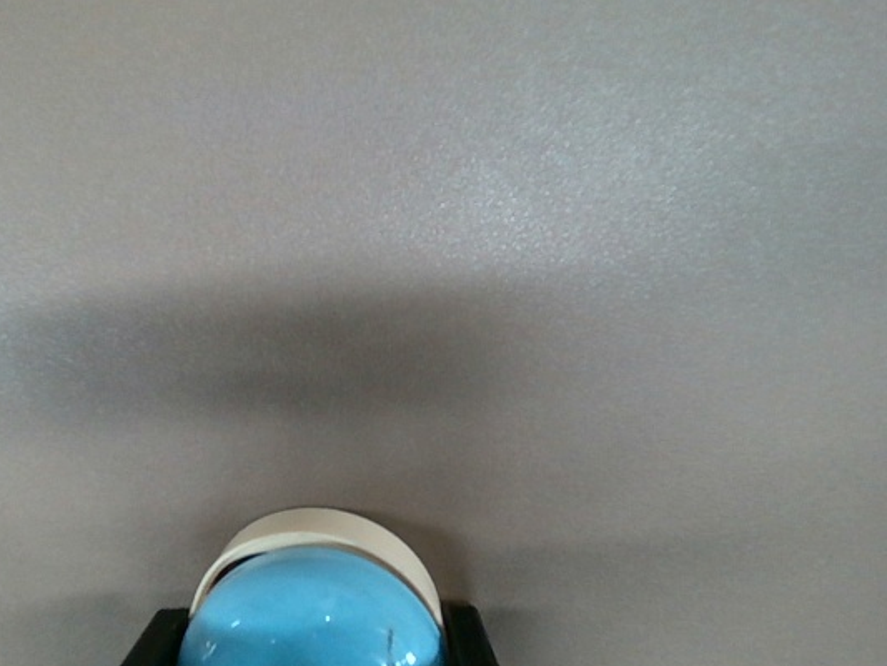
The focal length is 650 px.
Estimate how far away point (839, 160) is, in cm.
12.8
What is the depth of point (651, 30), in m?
0.127
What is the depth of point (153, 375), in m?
0.150
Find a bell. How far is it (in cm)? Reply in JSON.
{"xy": [313, 663], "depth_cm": 12.1}
